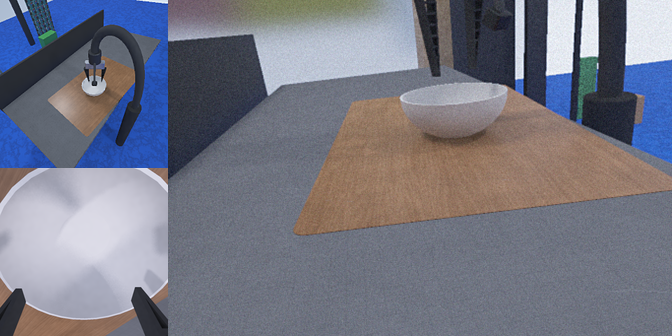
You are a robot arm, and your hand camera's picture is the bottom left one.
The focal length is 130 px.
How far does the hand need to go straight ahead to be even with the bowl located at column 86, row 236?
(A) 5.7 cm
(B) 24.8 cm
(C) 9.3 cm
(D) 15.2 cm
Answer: (C)
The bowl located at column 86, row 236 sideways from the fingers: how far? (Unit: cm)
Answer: Right: 1.1 cm.
